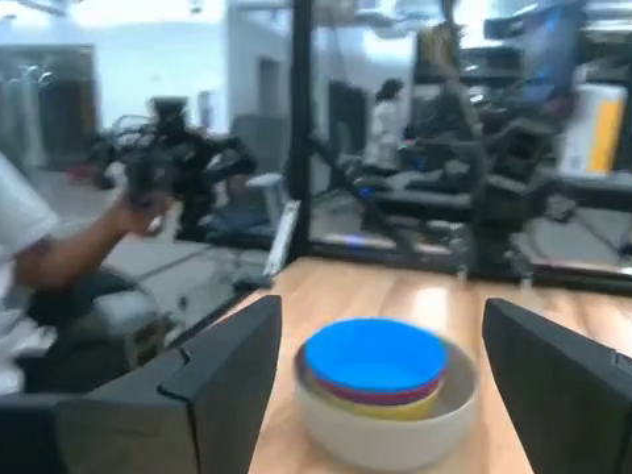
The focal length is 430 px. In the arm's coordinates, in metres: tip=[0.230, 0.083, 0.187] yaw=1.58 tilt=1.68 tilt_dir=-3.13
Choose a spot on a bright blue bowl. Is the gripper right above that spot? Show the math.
Bright blue bowl: at (373, 356)
Where the gripper would land: below the picture
Offset right in the picture ≈ 0.014 m
Offset up in the picture ≈ 0.254 m
Picture right, in the arm's axes = (cos(yaw), sin(yaw)) = (cos(1.58), sin(1.58)) = (-0.009, 1.000)
Picture up, in the arm's axes = (-sin(yaw), cos(yaw)) = (-1.000, -0.009)
Move = offset right × picture right + offset up × picture up = 0.014 × (-0.009, 1.000) + 0.254 × (-1.000, -0.009) = (-0.254, 0.012) m
New position = tip + move = (0.230, 0.083) + (-0.254, 0.012) = (-0.024, 0.095) m
Length of the move = √((-0.254)² + 0.012²) = 0.254 m
Lined up (within 0.02 m)? 0.254 ≥ 0.02, so no
